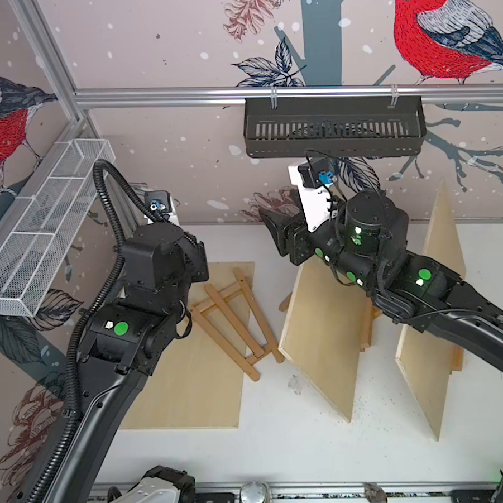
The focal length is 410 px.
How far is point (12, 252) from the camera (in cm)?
72.3
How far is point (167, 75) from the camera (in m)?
0.920
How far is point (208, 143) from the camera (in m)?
1.072
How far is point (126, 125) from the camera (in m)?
1.032
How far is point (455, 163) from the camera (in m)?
1.127
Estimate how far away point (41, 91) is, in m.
0.866
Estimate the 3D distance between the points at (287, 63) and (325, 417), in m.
0.787
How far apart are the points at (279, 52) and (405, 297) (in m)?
0.686
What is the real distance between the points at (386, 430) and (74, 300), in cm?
78.4
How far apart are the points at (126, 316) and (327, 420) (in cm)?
55.2
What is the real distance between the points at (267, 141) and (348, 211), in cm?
53.6
